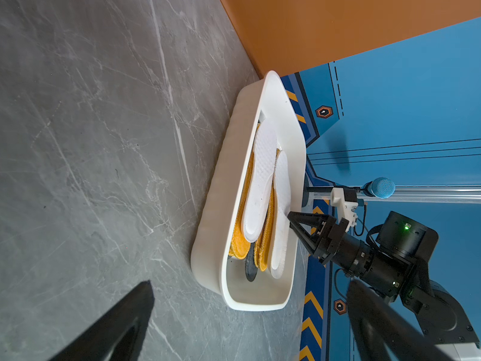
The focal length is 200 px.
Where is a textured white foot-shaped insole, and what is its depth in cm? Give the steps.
Location: (265, 140)
Edge pixels: (250, 242), (269, 119)
Size in pixels = √((269 − 250)² + (242 − 119)²) = 124 px
Real size ≈ 22.0 cm
Depth = focal length × real size / size in pixels = 200 × 22.0 / 124 = 35.5 cm
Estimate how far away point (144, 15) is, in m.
0.225
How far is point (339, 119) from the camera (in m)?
0.554
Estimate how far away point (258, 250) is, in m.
0.362
